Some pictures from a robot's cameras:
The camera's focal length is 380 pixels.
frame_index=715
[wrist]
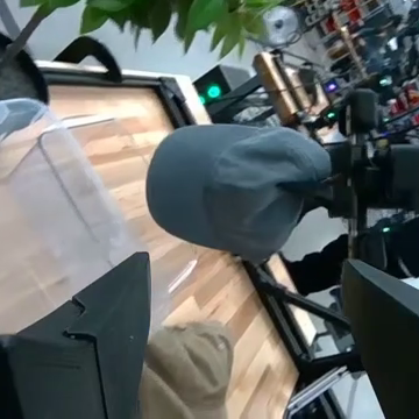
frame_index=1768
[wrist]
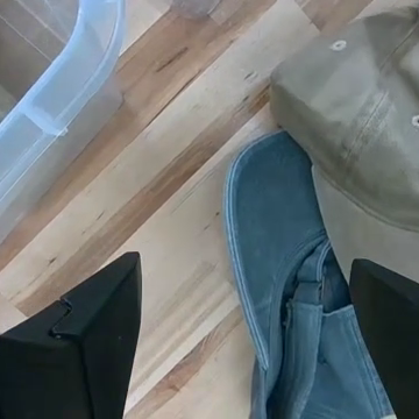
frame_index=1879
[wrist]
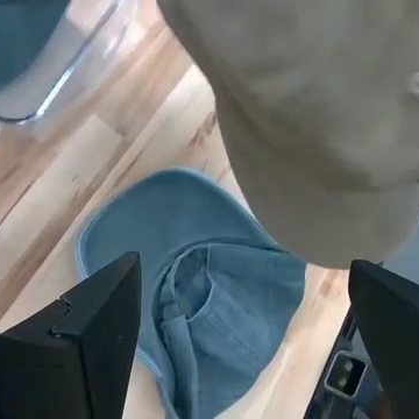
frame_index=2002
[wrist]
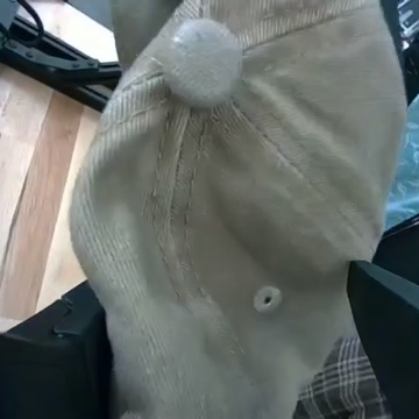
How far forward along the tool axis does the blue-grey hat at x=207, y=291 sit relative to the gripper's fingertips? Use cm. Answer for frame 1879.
Estimated 21.5 cm.
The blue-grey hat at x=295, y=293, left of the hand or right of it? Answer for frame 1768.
My answer: right.
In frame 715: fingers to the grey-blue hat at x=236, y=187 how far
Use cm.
roughly 27.8 cm
